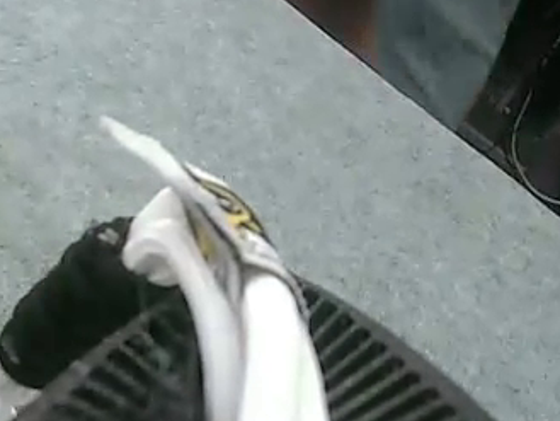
depth of point 285,331: 10 centimeters
sensor-to-point 516,387 distance: 45 centimeters
point 4,77 z-depth: 43 centimeters
point 116,174 observed depth: 43 centimeters
point 40,0 range from camera: 47 centimeters
closer one (point 310,324, point 28,84): point 310,324
point 116,174 ↔ point 4,77 distance: 8 centimeters
